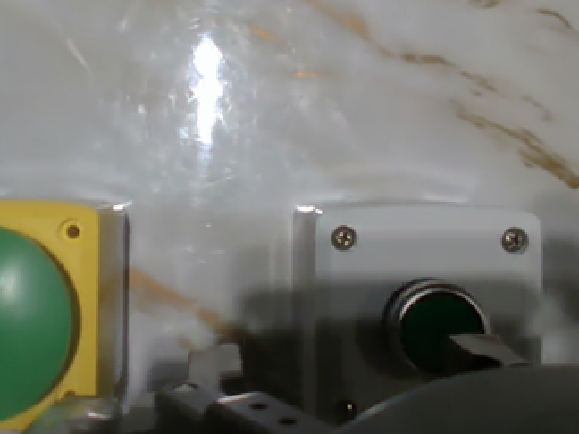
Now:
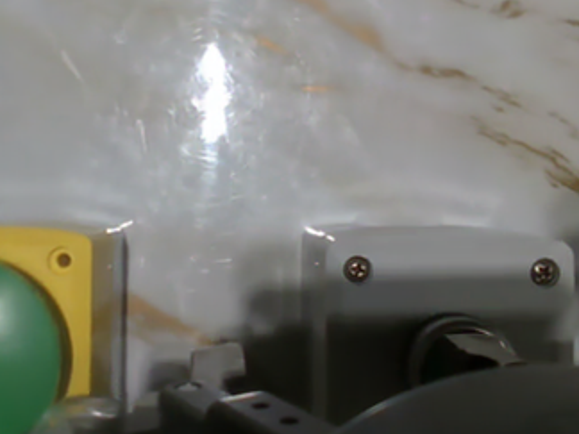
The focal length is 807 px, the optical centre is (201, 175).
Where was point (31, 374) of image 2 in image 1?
[44, 334]
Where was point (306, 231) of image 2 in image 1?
[297, 208]
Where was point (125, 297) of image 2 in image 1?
[128, 272]
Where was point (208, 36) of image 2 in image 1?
[204, 25]
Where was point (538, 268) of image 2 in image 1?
[509, 237]
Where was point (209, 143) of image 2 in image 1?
[206, 126]
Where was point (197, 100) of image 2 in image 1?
[194, 86]
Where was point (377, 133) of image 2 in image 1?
[364, 116]
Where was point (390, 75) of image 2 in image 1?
[375, 62]
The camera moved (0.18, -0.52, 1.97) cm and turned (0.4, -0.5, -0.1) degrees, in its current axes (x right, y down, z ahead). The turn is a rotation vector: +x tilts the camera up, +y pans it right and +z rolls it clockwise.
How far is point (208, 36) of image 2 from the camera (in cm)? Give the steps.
In image 1: (204, 25)
Lens distortion: small
Without the rotation = (204, 25) rotated by (-0.4, 0.5, 0.1) degrees = (211, 31)
Parallax in y = 31 − 36 = -5 px, too small to triangulate
Depth ≈ 30.9 cm
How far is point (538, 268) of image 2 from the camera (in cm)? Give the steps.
In image 1: (509, 237)
Lens distortion: small
Without the rotation = (509, 237) rotated by (-0.4, 0.5, 0.1) degrees = (517, 243)
Parallax in y = 243 − 268 = -25 px
Pixels from centre = 243 − 175 = 68 px
Depth = (focal length × move down − pixels from centre × move ahead) ÷ parallax = (807 × (-0.52) − 68 × 1.97) ÷ (-25) = (-419.64 − 133.96) ÷ (-25) = -553.6 ÷ (-25) = 22.1 cm
